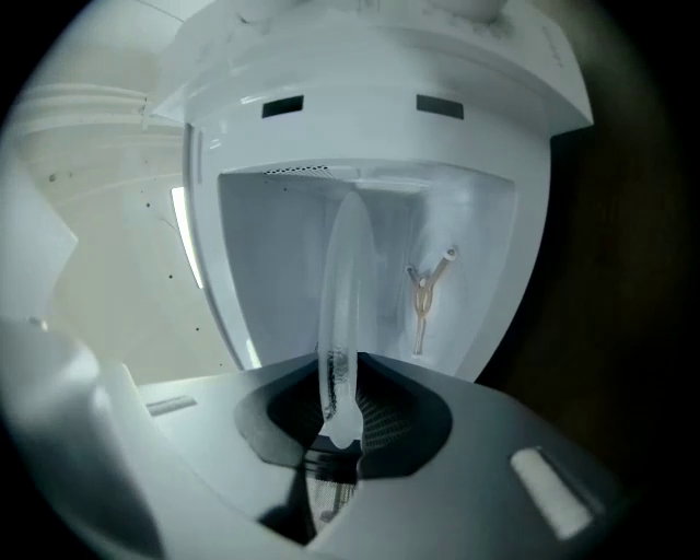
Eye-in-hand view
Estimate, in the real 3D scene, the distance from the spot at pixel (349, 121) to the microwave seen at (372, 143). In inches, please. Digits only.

0.6

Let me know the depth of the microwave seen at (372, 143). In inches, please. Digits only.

2.7

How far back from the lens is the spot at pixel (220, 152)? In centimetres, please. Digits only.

7.0

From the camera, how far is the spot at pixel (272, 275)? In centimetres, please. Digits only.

14.5

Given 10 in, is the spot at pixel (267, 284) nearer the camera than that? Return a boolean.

True

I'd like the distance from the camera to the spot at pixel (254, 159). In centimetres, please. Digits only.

7.4

